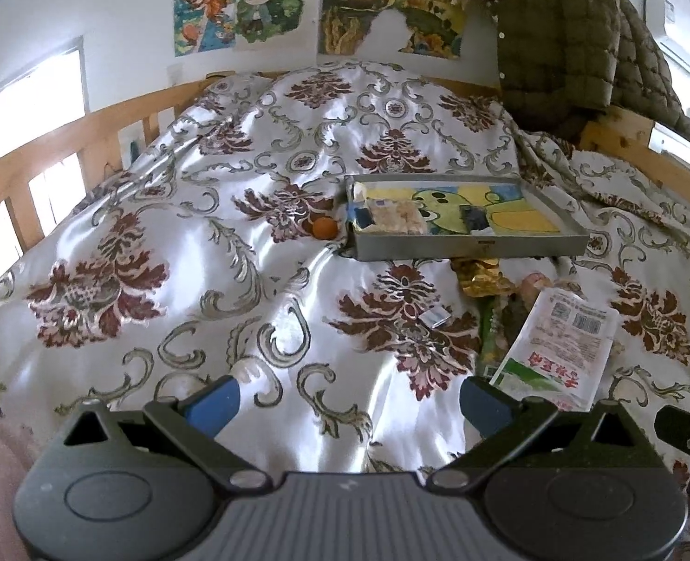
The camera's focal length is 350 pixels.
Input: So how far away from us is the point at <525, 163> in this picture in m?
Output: 0.727 m
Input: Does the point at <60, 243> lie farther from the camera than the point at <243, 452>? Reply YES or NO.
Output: YES
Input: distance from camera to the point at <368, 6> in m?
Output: 0.958 m
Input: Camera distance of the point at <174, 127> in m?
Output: 0.629 m
